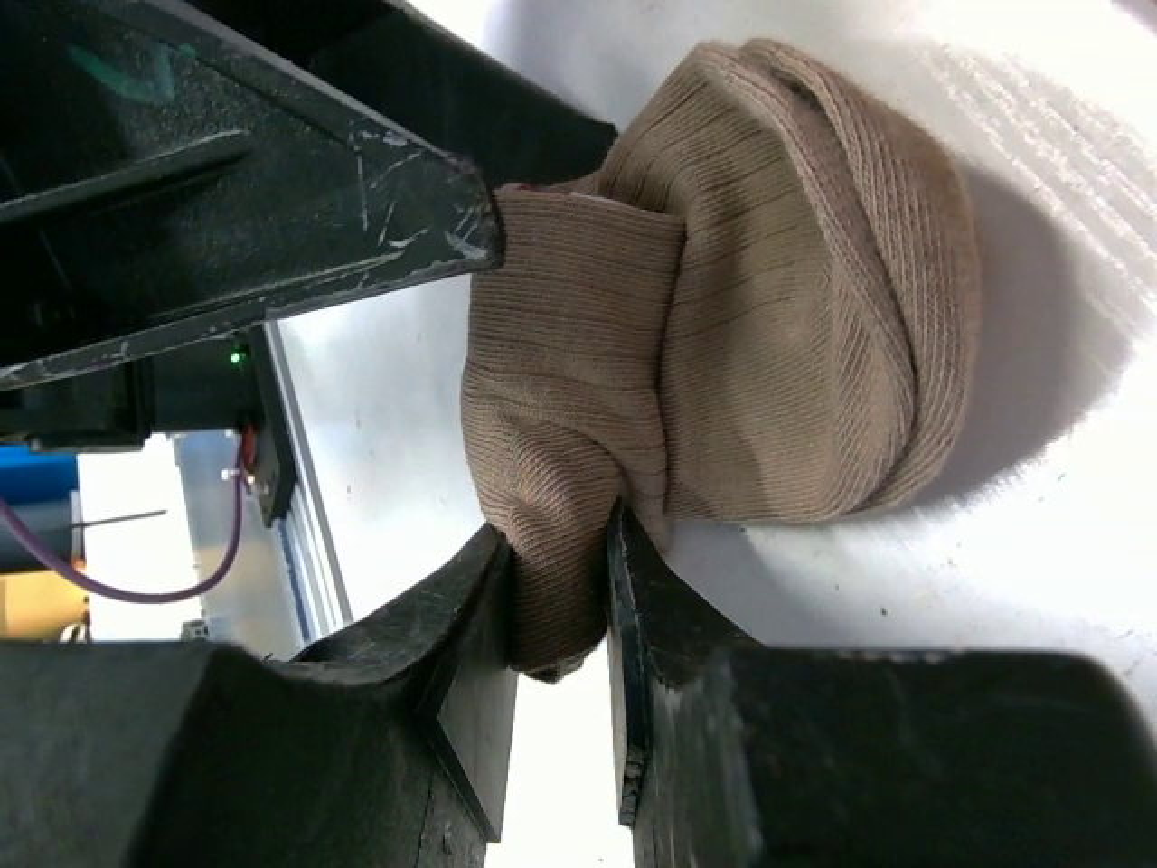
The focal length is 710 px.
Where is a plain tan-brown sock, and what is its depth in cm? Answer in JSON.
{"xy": [729, 342], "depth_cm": 12.5}
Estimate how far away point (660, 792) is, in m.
0.030
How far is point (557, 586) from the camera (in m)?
0.118
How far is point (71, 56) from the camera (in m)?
0.097
